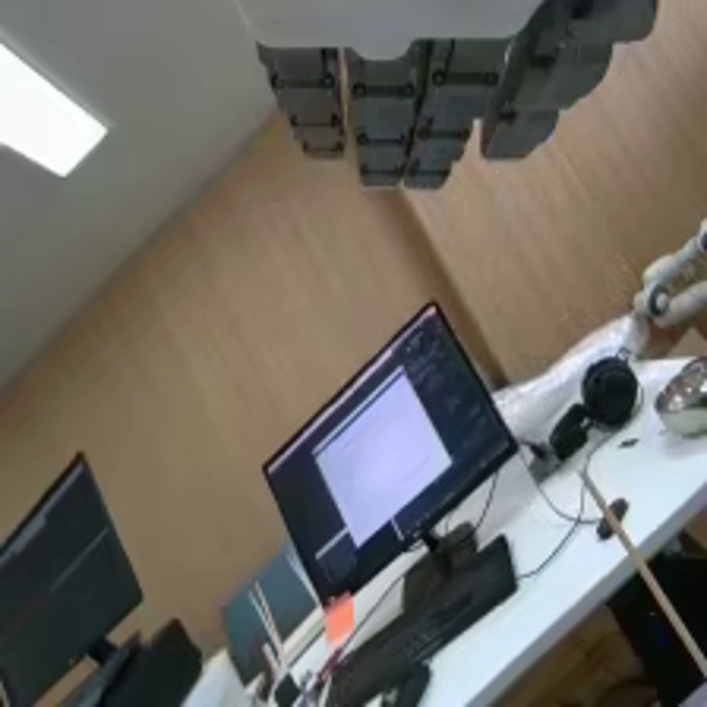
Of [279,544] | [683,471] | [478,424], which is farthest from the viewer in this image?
[279,544]

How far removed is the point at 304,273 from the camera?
2.816m

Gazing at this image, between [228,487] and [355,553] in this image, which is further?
[228,487]

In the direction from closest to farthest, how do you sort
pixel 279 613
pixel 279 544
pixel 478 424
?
pixel 478 424 < pixel 279 613 < pixel 279 544

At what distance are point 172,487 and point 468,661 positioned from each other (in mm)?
2507

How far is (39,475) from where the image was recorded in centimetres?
281.9

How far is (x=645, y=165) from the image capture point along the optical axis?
2.571 meters

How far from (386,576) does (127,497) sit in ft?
7.327

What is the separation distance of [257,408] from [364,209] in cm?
119.2

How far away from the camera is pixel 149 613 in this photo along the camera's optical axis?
2.731 meters

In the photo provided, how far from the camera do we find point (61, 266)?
7.944ft

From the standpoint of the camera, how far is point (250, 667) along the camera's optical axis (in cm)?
241.1

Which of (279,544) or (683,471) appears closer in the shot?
(683,471)

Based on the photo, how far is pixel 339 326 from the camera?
2785mm

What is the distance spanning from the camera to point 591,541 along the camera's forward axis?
693 millimetres

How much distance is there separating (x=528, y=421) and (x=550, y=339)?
1625 mm

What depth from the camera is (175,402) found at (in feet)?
9.192

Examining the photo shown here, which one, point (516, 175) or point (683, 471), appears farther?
point (516, 175)

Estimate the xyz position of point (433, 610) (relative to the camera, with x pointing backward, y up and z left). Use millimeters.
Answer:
(-855, -388, -151)

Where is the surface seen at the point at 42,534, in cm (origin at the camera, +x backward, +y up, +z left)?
(-121.0, -39.1, 89.1)

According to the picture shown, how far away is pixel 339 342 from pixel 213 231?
1.015 metres

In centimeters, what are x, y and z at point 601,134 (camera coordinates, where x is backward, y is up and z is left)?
(-259.1, 99.0, -146.9)

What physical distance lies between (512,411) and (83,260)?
2.545m
